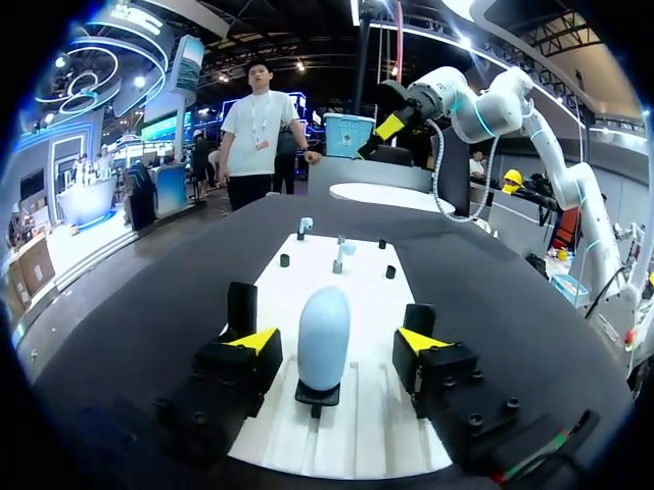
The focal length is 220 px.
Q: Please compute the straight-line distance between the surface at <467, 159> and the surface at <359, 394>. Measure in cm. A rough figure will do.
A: 106
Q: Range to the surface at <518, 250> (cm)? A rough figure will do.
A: 145
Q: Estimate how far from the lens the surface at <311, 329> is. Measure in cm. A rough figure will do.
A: 9
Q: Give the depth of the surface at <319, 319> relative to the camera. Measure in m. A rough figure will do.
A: 0.09
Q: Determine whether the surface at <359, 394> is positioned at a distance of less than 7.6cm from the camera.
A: no
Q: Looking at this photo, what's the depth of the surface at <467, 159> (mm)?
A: 811
